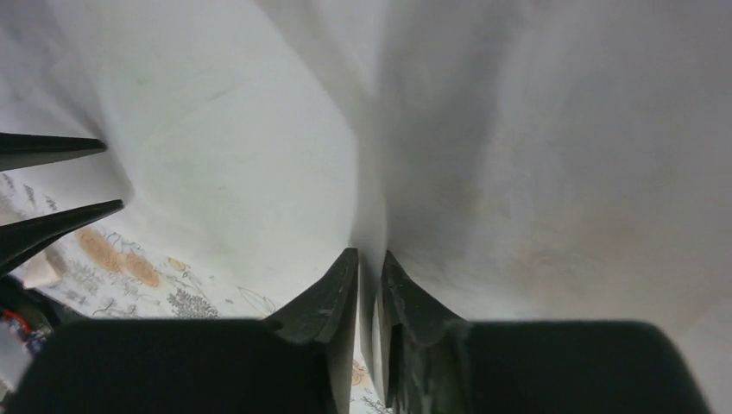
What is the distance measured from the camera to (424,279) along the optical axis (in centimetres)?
14.8

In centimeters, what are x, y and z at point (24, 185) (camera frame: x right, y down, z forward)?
(-23.2, -1.7, 24.9)

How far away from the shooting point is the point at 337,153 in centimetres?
13.2

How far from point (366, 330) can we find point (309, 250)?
4.9 cm

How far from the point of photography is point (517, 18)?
90mm

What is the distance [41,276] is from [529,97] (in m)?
0.36

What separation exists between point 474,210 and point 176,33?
12.2cm

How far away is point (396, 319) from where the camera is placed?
3.25 inches

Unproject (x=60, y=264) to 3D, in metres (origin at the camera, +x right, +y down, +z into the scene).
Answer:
(-0.247, 0.043, 0.295)

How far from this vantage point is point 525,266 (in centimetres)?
12.6

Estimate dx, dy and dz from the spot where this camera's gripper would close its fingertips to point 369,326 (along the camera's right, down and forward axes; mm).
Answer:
(1, 36, 28)

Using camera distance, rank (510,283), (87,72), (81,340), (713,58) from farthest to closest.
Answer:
(87,72)
(510,283)
(713,58)
(81,340)

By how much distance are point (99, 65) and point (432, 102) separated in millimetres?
146

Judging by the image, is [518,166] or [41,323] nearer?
[518,166]

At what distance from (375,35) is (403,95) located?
0.02 meters

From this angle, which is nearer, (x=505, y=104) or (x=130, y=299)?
(x=505, y=104)

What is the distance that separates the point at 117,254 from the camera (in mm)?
246

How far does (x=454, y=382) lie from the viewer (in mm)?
36

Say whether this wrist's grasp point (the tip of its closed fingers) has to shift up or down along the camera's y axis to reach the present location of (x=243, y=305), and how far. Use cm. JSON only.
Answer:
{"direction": "down", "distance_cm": 3.6}

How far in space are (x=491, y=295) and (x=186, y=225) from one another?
0.15 metres

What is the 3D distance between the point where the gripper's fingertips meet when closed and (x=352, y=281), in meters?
0.03

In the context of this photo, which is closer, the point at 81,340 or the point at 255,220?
the point at 81,340

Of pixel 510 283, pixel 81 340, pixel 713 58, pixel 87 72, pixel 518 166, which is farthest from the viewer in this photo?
pixel 87 72

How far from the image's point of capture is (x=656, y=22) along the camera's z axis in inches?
3.18

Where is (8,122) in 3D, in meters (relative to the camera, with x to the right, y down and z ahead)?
(-0.208, -0.051, 0.213)

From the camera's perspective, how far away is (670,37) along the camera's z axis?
8.1 cm

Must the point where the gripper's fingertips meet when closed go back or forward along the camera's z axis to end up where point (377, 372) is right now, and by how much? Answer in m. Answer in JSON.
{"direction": "forward", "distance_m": 0.046}
